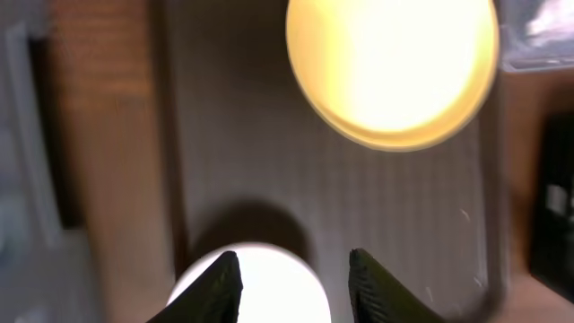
> For this photo, is the point at (73, 20) or the point at (451, 141) closer to the camera? Reply in plain English.
I'd say the point at (73, 20).
> How far away does the point at (318, 39) sit from the point where this was shot, in inches? Reply in plain English.
Roughly 9.6 inches.
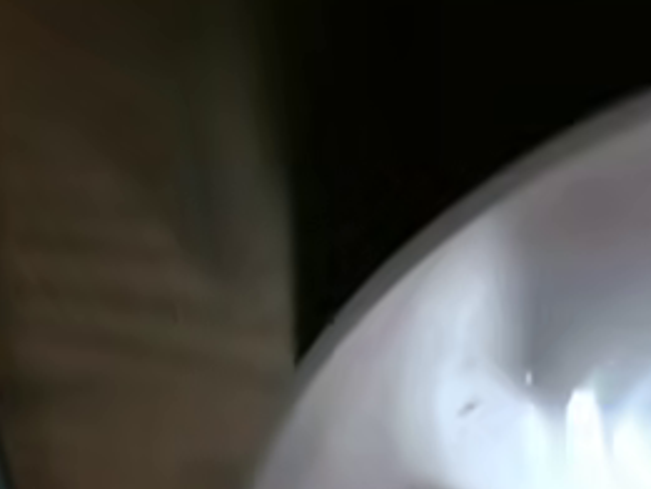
> How far away does the point at (492, 78) sit from the point where this was shot, in inches? Reply in plain English.
Roughly 3.7 inches.
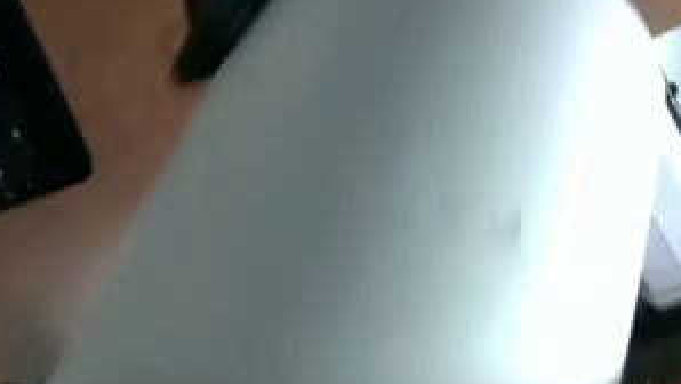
> How far away does the point at (401, 245) sit from the point where this was shot, in inches? Reply in plain English.
Roughly 3.1 inches.
